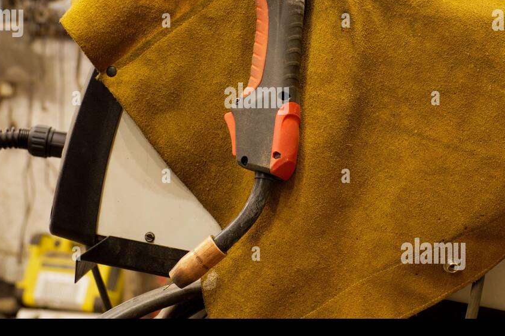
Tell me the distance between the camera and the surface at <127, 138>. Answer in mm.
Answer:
514
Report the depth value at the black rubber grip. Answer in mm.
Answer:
446
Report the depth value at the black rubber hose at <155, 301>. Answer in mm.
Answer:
501
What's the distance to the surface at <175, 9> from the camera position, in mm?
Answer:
493
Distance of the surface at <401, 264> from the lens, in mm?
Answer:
455
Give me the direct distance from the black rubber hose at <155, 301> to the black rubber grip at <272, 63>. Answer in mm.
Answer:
230
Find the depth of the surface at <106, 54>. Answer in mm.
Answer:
489
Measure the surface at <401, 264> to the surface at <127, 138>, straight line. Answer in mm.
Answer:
255
